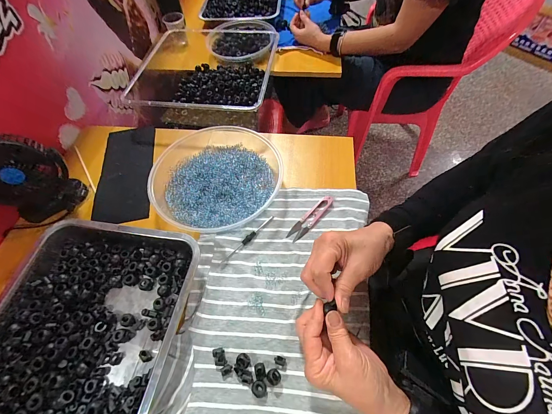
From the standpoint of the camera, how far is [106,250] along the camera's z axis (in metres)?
0.410

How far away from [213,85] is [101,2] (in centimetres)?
33.7

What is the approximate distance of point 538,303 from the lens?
19.9 cm

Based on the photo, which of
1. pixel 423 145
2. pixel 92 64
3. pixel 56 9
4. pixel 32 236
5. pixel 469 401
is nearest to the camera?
pixel 469 401

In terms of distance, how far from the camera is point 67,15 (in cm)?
54.5

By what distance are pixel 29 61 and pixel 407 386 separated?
0.793 meters

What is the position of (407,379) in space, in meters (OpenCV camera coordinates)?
(0.156, 0.204, 0.311)

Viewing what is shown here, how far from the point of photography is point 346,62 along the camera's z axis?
0.792 metres

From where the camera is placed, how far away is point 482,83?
151.8 centimetres

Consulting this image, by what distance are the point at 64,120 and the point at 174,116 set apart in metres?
0.222

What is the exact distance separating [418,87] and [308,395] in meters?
0.891

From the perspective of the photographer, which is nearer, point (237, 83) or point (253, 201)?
point (253, 201)

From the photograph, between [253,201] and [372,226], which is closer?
[372,226]

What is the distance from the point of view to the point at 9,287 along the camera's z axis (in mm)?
389

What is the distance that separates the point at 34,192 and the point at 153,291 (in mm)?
272

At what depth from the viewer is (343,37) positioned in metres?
0.734

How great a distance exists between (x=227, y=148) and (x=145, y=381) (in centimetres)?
39.4

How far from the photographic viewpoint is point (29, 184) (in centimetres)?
42.2

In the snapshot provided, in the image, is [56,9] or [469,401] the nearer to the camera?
[469,401]

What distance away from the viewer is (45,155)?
41.0cm

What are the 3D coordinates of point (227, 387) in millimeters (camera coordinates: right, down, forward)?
(-60, 221, 322)

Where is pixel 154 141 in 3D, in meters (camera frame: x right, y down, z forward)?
(-0.258, -0.140, 0.559)

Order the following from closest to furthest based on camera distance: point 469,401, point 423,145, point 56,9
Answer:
point 469,401, point 56,9, point 423,145
